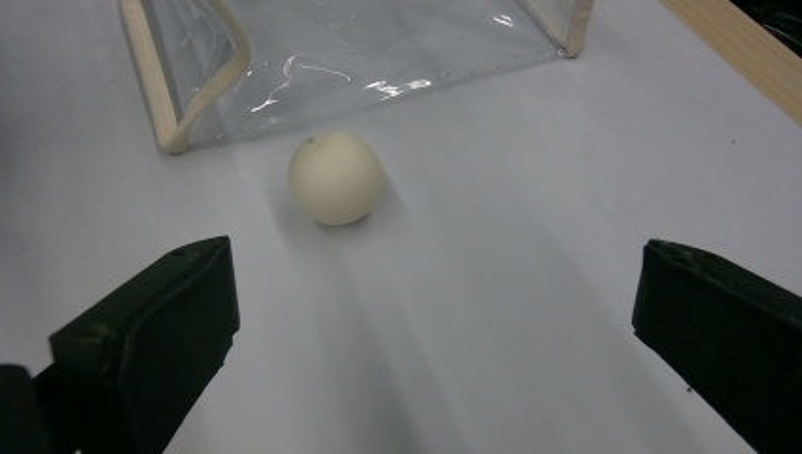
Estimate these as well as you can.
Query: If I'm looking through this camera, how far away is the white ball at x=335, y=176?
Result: 160 millimeters.
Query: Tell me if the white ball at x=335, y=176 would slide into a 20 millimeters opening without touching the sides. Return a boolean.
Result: false
